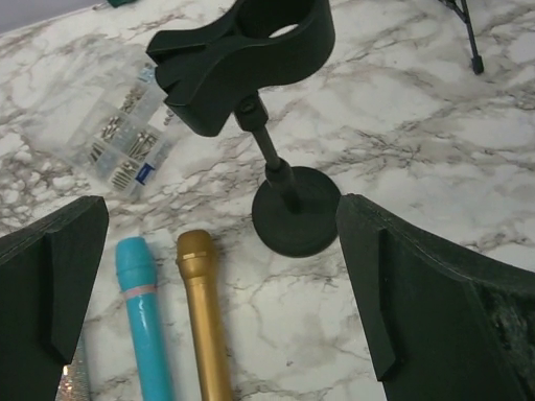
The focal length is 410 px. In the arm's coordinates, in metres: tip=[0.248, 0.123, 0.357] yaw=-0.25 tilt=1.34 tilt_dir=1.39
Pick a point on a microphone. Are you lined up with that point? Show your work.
Microphone: at (196, 254)
Where the gripper would land, going straight down: (321, 303)
Gap right in the image ~ -0.128 m
Gap up in the image ~ 0.053 m
Image right, in the arm's axes = (cos(yaw), sin(yaw)) = (cos(-0.25), sin(-0.25)) = (0.969, -0.247)
Image up, in the arm's axes = (-sin(yaw), cos(yaw)) = (0.247, 0.969)
Move = gap right * image right + gap up * image up = -0.128 * (0.969, -0.247) + 0.053 * (0.247, 0.969) = (-0.111, 0.083) m
Goal = tip + move = (0.248, 0.123) + (-0.111, 0.083) = (0.137, 0.206) m
Distance to move = sqrt((-0.111)**2 + 0.083**2) = 0.139 m
Lined up (within 0.02 m)? 0.139 >= 0.02, so no
